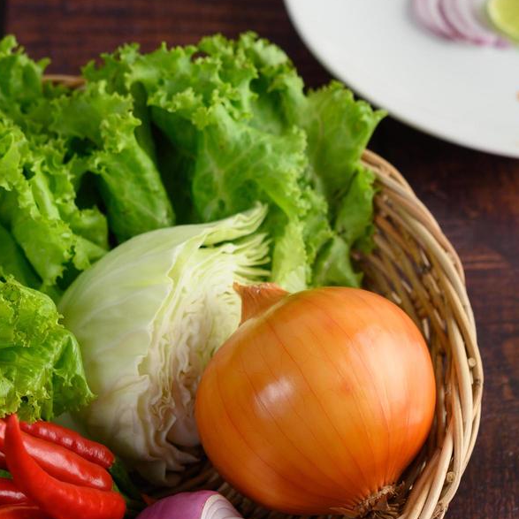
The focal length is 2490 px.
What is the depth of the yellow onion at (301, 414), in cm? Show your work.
Endpoints: (195, 400), (437, 400)
Real span ≈ 8.2 cm
Span in pixels = 437 - 195 = 242 px
Depth = focal length * real span / span in pixels = 2490 * 8.2 / 242 = 84.4 cm
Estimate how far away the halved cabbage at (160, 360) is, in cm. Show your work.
Endpoints: (257, 205), (151, 482)
Real span ≈ 10.4 cm
Span in pixels = sqrt((257 - 151)^2 + (482 - 205)^2) = 297 px
Depth = focal length * real span / span in pixels = 2490 * 10.4 / 297 = 87.2 cm
